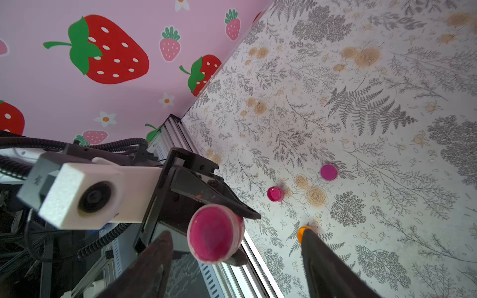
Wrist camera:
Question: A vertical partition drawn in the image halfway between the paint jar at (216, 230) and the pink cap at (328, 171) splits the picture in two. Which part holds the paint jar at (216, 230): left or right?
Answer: left

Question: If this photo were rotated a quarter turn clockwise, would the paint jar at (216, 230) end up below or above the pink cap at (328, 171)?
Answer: above

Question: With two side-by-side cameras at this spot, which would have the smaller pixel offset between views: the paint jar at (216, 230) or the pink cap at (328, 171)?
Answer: the pink cap

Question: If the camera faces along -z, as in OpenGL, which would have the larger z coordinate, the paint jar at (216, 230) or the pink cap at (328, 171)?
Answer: the paint jar

